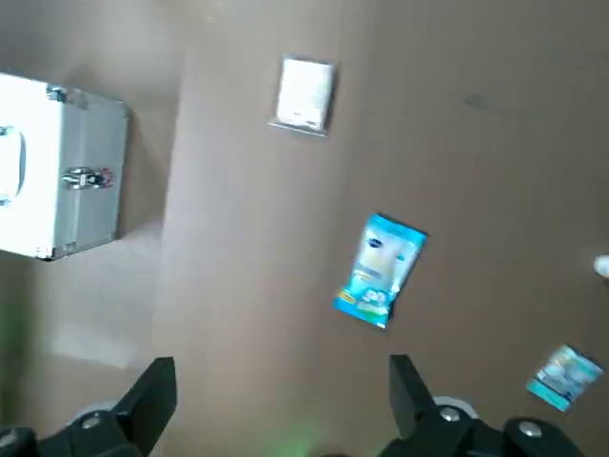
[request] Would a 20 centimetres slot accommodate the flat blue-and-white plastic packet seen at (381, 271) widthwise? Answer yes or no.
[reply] yes
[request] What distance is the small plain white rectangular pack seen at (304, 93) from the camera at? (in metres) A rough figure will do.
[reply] The camera is 0.57 metres from the small plain white rectangular pack seen at (304, 93).
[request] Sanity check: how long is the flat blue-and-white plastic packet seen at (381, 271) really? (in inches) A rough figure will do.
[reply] It's 7 inches long.
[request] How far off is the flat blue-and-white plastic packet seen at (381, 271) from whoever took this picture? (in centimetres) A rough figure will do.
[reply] I'd say 61 centimetres.
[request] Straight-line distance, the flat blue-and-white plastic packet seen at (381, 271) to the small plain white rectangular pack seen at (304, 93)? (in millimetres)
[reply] 311 millimetres
